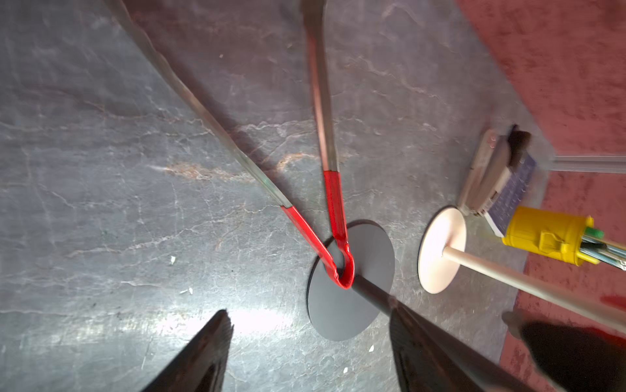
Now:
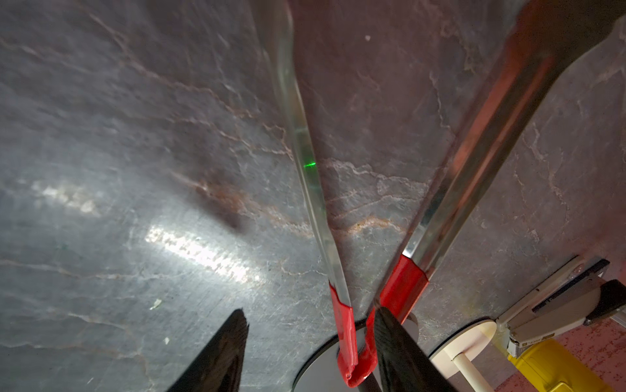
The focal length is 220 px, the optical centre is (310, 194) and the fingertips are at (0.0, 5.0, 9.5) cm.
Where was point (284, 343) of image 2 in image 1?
[279, 273]
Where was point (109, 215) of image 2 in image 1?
[124, 204]
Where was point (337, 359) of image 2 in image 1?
[326, 271]
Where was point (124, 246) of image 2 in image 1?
[138, 222]
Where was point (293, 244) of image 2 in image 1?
[244, 189]
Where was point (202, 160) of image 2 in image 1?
[163, 153]
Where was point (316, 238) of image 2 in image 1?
[256, 179]
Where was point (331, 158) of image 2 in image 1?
[237, 125]
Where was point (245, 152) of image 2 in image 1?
[185, 140]
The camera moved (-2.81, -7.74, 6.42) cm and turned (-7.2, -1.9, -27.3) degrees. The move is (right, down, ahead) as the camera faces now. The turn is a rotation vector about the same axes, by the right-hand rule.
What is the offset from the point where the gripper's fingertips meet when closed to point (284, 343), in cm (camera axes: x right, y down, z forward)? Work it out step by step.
In image 1: (279, 273)
Lens distortion: small
With the camera's turn undone = (279, 273) rotated by (7.2, 1.9, 27.3) degrees = (262, 223)
Shift in y = 223 − 343 = -120 px
Pixels from centre = 223 − 194 = 29 px
Depth = (focal length × move down − pixels from centre × move ahead) / shift = (220 × (-7.74) − 29 × 6.42) / (-120) = (-1702.8 − 186.18) / (-120) = -1888.98 / (-120) = 15.7 cm
Right of the camera ≈ -1.9 cm
Down from the camera ≈ 9.9 cm
Offset = (right, down, depth) − fingertips = (-1.9, 9.9, 15.7) − (0.0, 5.0, 9.5) = (-1.9, 4.9, 6.2) cm
Would closing now pinch that exact spot? no
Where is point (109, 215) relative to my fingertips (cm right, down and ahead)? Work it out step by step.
In image 1: (124, 204)
Lens distortion: small
With the camera's turn undone = (124, 204) rotated by (7.2, 1.9, 27.3) degrees = (154, 92)
Shift in y = 92 − 215 = -123 px
Pixels from centre = 92 − 194 = -102 px
Depth = (focal length × move down − pixels from centre × move ahead) / shift = (220 × (-7.74) − (-102) × 6.42) / (-123) = (-1702.8 − (-654.84)) / (-123) = -1047.96 / (-123) = 8.5 cm
Right of the camera = (x − centre x) × depth / focal length = (109 − 310) × 8.5 / 220 = -7.8 cm
Down from the camera = (y − centre y) × depth / focal length = (215 − 194) × 8.5 / 220 = 0.8 cm
Offset = (right, down, depth) − fingertips = (-7.8, 0.8, 8.5) − (0.0, 5.0, 9.5) = (-7.8, -4.2, -1.0) cm
Would closing now pinch that exact spot? no
